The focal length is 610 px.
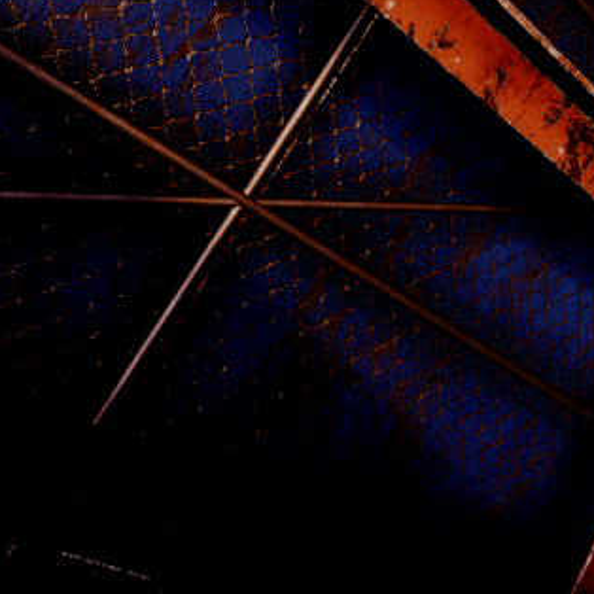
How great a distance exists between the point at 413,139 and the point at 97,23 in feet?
2.98

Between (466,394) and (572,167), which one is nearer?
(572,167)

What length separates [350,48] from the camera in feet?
5.10

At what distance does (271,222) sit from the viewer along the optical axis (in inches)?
63.3

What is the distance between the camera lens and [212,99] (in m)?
1.57

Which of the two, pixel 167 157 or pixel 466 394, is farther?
pixel 466 394

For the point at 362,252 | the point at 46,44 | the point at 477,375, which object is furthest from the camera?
the point at 477,375

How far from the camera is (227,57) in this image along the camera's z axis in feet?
5.10

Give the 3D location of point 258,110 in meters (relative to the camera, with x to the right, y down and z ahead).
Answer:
(-0.10, -0.51, 1.61)

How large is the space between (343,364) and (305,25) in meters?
0.99

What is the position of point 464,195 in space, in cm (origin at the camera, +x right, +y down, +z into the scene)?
(54, -33, 187)

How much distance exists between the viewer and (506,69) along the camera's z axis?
1.40 metres

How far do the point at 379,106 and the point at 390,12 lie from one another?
41 centimetres

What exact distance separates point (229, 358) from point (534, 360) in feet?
3.53

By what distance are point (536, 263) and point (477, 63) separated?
882mm

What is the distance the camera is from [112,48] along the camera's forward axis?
148 cm

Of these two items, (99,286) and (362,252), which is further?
(362,252)

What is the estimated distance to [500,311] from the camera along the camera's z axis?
1.99 meters

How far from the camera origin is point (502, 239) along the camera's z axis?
1.95 meters

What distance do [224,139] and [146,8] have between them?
0.37 meters

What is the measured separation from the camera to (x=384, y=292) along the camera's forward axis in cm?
176

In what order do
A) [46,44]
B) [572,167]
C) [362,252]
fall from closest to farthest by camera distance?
[46,44]
[572,167]
[362,252]

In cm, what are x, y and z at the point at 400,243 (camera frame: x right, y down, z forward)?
(32, -17, 184)
